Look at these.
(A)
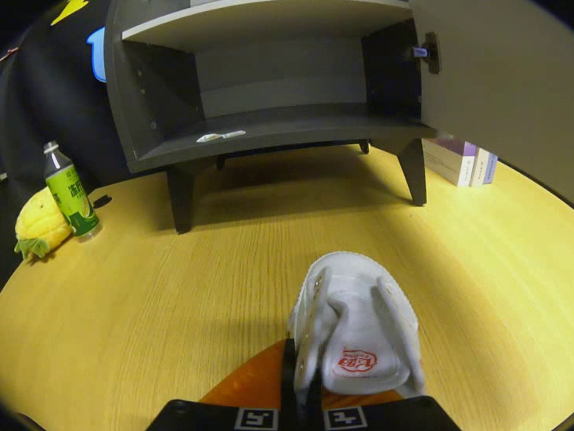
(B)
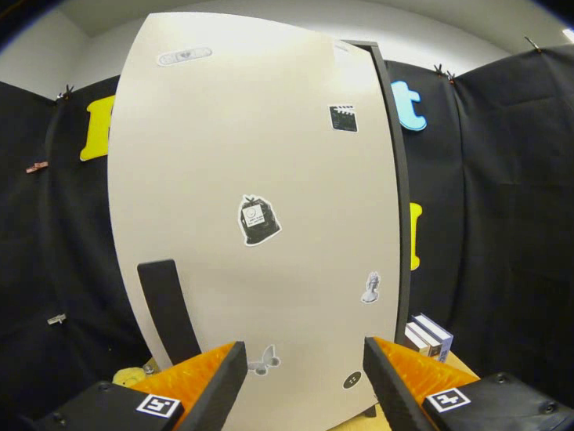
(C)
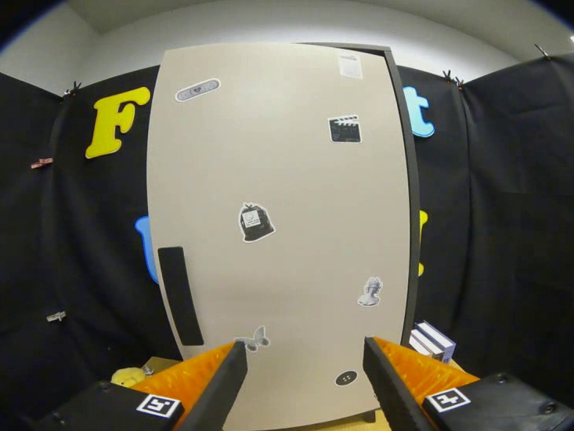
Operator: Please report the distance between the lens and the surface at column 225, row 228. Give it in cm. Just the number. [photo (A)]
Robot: 35.3
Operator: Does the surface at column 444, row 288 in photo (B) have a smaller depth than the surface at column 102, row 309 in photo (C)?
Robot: No.
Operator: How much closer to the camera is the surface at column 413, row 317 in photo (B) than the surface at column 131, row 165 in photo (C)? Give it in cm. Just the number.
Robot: 20.4
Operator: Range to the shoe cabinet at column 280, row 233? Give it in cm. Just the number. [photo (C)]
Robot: 28.1
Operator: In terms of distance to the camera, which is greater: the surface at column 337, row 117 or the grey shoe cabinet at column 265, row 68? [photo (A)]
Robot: grey shoe cabinet at column 265, row 68
